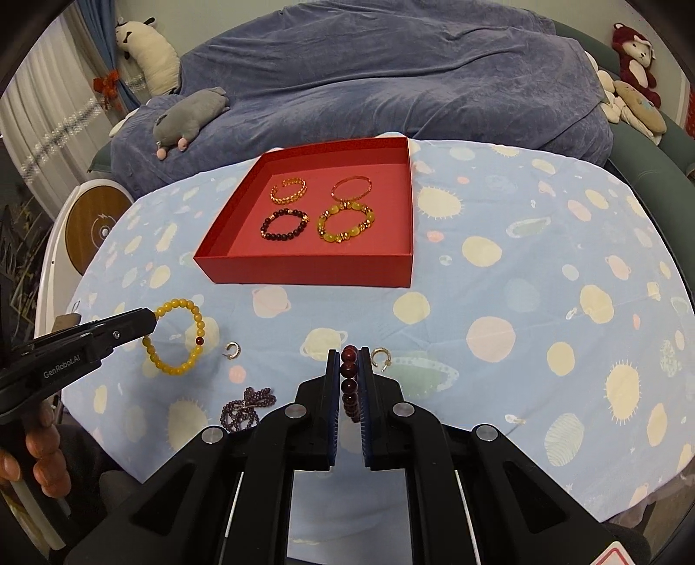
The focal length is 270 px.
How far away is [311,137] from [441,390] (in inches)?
34.37

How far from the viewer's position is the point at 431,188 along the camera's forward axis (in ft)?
1.11

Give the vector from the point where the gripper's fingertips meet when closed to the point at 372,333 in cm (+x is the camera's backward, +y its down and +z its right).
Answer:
(-11.3, 0.0, 2.1)

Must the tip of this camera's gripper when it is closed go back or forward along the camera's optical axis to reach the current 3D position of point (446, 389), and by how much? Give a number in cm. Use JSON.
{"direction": "forward", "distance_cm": 7.2}

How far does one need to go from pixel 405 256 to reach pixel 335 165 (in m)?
0.26

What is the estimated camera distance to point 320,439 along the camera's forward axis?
0.07 metres

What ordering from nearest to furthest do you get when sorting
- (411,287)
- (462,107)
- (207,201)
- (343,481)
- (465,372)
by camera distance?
(343,481) → (465,372) → (411,287) → (207,201) → (462,107)

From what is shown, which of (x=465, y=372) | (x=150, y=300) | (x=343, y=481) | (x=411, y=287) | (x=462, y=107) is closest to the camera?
(x=343, y=481)

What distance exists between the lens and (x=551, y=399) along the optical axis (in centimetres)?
17.1

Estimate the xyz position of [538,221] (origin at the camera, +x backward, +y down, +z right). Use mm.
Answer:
(-279, -92, 248)

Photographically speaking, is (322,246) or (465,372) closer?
(465,372)

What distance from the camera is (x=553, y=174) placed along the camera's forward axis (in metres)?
0.33

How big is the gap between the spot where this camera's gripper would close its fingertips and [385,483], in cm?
11.9

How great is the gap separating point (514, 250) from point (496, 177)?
157 mm

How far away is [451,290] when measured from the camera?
0.25 metres

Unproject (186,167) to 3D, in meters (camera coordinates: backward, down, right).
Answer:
(-0.886, -0.521, -0.679)

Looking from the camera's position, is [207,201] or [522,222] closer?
[522,222]

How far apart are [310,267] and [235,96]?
4.570 feet

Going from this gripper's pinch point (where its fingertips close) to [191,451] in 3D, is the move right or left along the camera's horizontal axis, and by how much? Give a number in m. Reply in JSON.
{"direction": "left", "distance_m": 0.044}

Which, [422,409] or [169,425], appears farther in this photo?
[169,425]

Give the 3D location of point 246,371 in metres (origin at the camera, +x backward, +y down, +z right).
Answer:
(-0.240, 0.077, -0.100)

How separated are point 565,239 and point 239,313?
40.8 cm

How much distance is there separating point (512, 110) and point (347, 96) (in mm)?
581

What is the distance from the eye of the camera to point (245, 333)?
0.27 metres

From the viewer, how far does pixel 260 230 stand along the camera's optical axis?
0.35m

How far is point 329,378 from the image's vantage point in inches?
3.80

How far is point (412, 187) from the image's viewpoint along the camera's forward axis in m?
0.34
